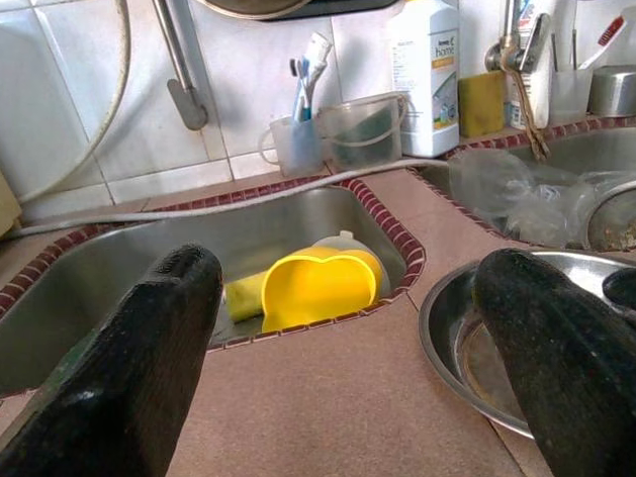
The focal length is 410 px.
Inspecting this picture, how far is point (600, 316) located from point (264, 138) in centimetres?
57.9

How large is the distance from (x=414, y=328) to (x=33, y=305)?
39.7cm

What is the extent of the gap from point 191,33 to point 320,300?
15.91 inches

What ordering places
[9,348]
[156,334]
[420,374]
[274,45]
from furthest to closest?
[274,45]
[9,348]
[420,374]
[156,334]

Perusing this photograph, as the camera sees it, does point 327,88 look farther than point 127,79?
Yes

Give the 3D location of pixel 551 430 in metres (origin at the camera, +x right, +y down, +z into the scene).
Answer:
(0.041, 0.034, 0.071)

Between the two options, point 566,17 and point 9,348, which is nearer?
point 9,348

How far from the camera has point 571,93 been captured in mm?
596

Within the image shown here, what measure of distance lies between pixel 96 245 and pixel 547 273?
556 millimetres

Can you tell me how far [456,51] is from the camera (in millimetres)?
530

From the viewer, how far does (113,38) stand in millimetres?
526

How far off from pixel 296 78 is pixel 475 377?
1.614 ft

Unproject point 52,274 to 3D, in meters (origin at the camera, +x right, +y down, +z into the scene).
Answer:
(-0.307, 0.042, 0.469)

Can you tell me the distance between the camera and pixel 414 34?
506 millimetres

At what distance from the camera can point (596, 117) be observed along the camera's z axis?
615mm

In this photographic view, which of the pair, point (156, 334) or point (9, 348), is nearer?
point (156, 334)

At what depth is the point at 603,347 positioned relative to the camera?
0.203ft

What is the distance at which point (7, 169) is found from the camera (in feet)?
1.851

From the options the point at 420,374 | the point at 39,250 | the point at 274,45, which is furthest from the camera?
the point at 274,45

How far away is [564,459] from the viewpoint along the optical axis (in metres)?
0.069

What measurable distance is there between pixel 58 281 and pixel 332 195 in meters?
0.349

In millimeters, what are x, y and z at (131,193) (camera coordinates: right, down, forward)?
(-278, -67, 609)

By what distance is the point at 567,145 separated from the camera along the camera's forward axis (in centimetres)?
59.8
